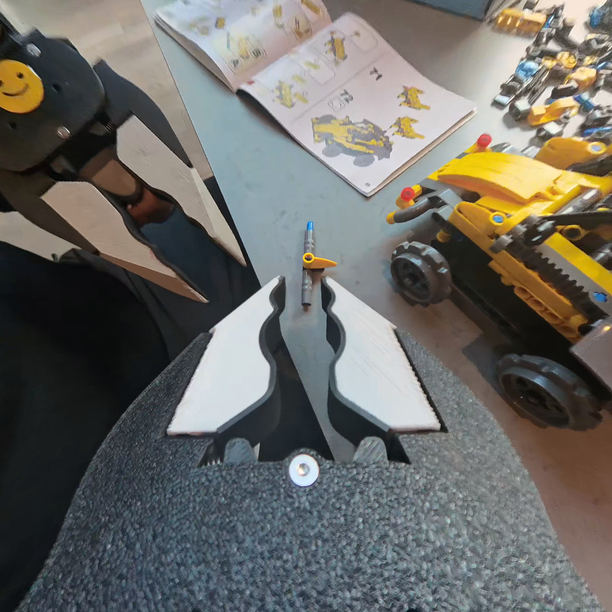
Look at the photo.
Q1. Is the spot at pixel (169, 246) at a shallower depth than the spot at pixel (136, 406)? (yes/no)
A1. No.

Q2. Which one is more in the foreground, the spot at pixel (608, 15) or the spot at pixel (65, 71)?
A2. spot at pixel (65, 71)

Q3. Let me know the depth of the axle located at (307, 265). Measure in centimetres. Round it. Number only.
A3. 17

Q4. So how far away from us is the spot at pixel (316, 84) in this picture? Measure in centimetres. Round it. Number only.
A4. 23

